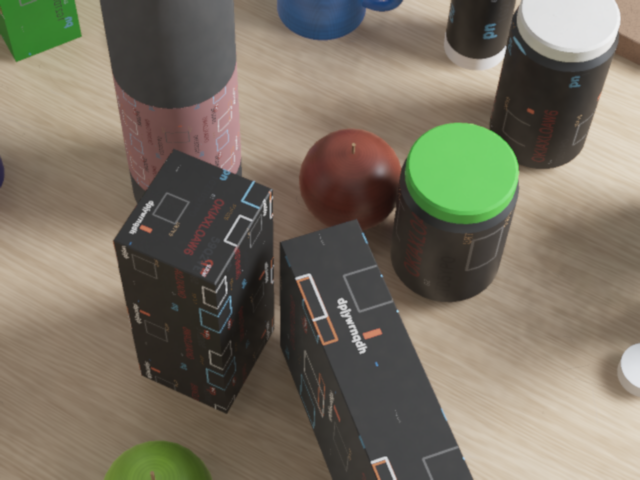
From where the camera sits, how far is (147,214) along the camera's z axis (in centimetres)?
81.5

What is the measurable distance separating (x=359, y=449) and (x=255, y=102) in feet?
1.302

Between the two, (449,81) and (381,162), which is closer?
(381,162)

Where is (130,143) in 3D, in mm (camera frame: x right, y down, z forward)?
(-138, -71, 963)

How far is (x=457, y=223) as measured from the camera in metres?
0.909

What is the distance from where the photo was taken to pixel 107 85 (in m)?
1.106

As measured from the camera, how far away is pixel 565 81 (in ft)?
3.175

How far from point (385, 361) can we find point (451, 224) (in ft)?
0.468

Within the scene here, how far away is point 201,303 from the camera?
82.0cm

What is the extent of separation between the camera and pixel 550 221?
1.044m

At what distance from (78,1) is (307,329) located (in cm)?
45.4

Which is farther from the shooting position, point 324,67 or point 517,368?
point 324,67

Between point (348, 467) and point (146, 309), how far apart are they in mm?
167

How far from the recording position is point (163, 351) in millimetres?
909

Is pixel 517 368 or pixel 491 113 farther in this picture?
pixel 491 113

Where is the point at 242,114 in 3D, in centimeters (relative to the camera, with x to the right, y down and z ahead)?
(-6.4, -10.4, 109.3)

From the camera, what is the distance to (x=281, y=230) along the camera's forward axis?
3.393 feet

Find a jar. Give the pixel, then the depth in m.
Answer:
(553, 78), 0.967 m
